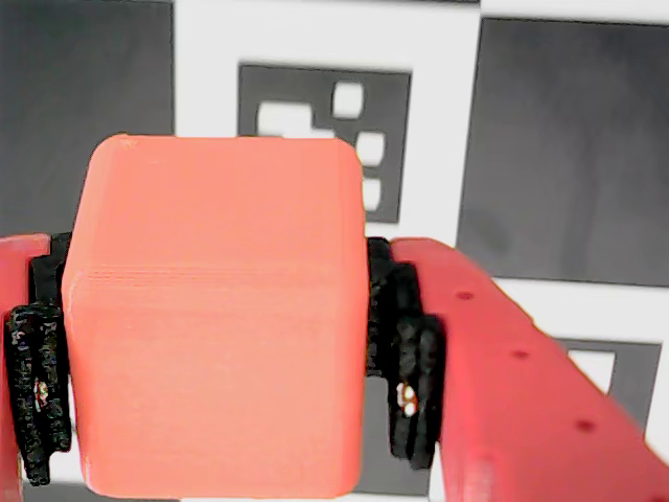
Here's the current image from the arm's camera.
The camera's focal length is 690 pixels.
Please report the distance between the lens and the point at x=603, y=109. ~15.3 centimetres.
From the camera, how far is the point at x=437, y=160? ~15.9 centimetres.
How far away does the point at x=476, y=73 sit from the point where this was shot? ~15.0 centimetres.
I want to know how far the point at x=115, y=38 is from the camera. ~14.8 centimetres.
